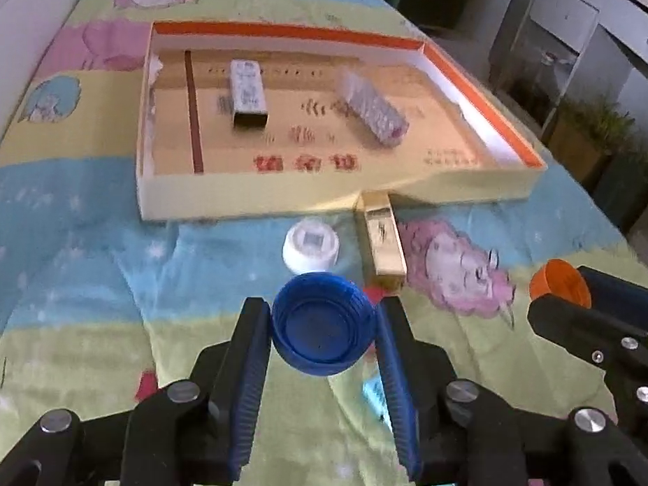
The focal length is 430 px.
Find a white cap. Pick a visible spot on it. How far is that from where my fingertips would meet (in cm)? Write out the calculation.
Where the fingertips would meet: at (323, 310), depth ~ 13.1 cm
White cap: at (310, 245), depth ~ 22.8 cm
Ahead = object depth - fingertip depth = 22.8 - 13.1 = 9.7 cm
Right of the fingertips ~ -0.7 cm
Down from the fingertips ~ -1.0 cm
Distance = sqrt(ahead**2 + right**2 + down**2) = sqrt(9.7**2 + (-0.7)**2 + (-1.0)**2) = 9.8 cm
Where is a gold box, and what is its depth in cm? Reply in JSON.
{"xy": [384, 245], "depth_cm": 23.3}
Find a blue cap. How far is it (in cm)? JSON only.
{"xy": [323, 322], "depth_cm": 12.2}
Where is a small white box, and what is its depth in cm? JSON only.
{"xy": [249, 95], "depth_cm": 31.4}
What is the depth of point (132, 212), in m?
0.227
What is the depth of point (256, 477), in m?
0.144
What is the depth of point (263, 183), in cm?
23.1
